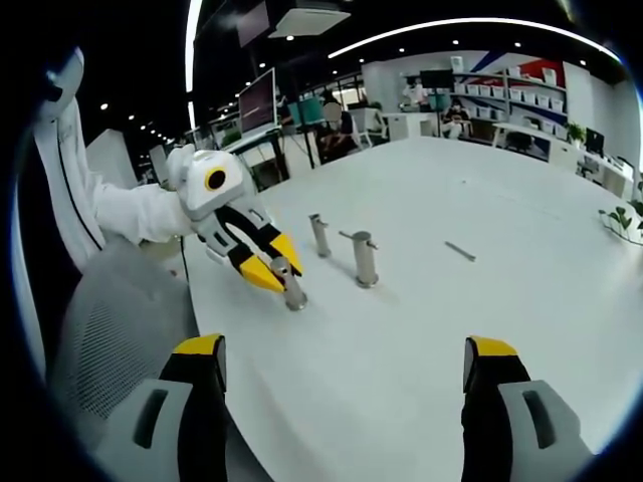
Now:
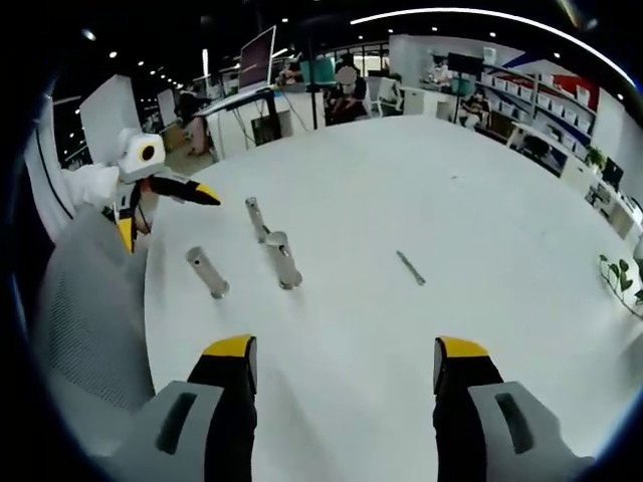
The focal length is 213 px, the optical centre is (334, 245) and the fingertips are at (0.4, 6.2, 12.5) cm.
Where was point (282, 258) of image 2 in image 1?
[367, 253]
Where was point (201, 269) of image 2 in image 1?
[287, 279]
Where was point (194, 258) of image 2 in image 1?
[280, 268]
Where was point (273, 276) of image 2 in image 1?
[348, 281]
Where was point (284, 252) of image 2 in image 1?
[373, 245]
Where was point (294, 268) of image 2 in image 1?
[373, 265]
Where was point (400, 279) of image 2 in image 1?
[455, 262]
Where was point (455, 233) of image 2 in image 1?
[480, 221]
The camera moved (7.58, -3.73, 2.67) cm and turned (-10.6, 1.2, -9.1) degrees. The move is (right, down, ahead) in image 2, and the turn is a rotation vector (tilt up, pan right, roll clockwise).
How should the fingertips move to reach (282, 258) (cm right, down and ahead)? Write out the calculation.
Same point in image 1: (367, 253)
Lens distortion: small
Corrected for the turn = (367, 253) rotated by (10.6, -1.2, 9.1) degrees = (364, 218)
Parallax in x = 364 - 282 = 82 px
Pixels from centre = 364 - 334 = 30 px
Depth = (focal length · move right - pixels from centre · move ahead) / parallax = (213 · 7.58 - 30 · 2.67) / 82 = (1614.54 - 80.1) / 82 = 1534.44 / 82 = 18.7 cm
Right of the camera = (x - centre x) · depth / focal length = (282 - 334) · 18.7 / 213 = -4.6 cm
Down from the camera = (y - centre y) · depth / focal length = (258 - 245) · 18.7 / 213 = 1.1 cm
From the fingertips = (right, down, depth) - fingertips = (-4.6, 1.1, 18.7) - (0.4, 6.2, 12.5) = (-5.0, -5.1, 6.2) cm
Between the fingers? no
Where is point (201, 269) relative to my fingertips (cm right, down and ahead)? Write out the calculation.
Same point in image 1: (287, 279)
Lens distortion: too large to triangulate
Depth ≈ 17.4 cm
Right of the camera ≈ -12.7 cm
Down from the camera ≈ 2.4 cm
From the fingertips = (right, down, depth) - fingertips = (-12.7, 2.4, 17.4) - (0.4, 6.2, 12.5) = (-13.1, -3.8, 4.9) cm
Between the fingers? no
